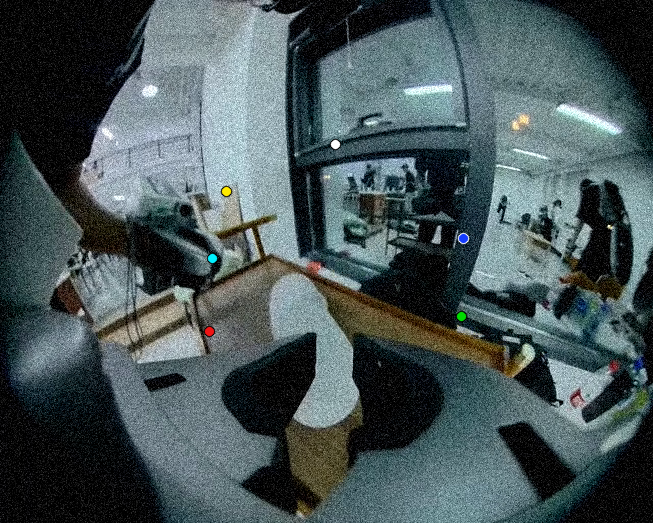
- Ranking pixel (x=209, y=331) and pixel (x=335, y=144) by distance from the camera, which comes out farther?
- Pixel (x=335, y=144)
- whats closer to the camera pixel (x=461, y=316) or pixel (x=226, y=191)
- Pixel (x=461, y=316)
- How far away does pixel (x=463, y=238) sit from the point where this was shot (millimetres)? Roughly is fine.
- 392 mm
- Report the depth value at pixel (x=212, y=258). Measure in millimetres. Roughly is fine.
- 145 mm
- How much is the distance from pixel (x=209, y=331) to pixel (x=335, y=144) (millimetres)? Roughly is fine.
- 808 mm
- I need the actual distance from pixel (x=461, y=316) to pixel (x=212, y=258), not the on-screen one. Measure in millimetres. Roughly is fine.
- 770 mm
